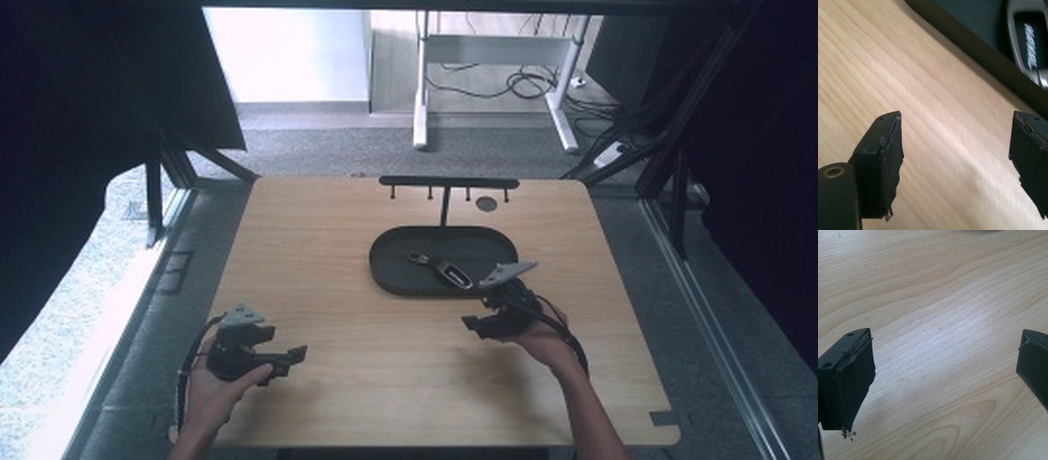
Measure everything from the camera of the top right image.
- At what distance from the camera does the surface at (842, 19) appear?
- 208 mm.
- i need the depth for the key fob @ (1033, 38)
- 175 mm.
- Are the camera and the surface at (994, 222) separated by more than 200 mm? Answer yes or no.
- No.
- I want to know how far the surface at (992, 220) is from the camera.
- 147 mm.
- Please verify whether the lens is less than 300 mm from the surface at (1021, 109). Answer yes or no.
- Yes.
